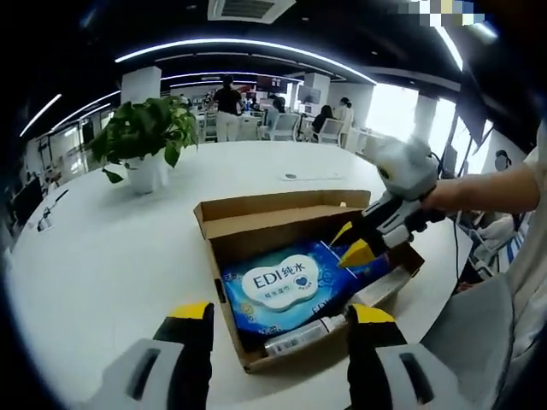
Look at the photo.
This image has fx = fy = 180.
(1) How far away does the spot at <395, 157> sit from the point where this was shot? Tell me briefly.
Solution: Looks like 0.173 meters.
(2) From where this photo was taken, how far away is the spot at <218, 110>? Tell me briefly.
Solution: 2.175 meters, roughly.
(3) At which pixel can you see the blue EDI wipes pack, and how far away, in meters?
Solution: <281, 285>, 0.228 meters
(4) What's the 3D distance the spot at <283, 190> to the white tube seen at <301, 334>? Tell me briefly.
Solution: That's roughly 0.417 meters.
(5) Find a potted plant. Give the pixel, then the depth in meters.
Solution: <147, 141>, 0.323 meters
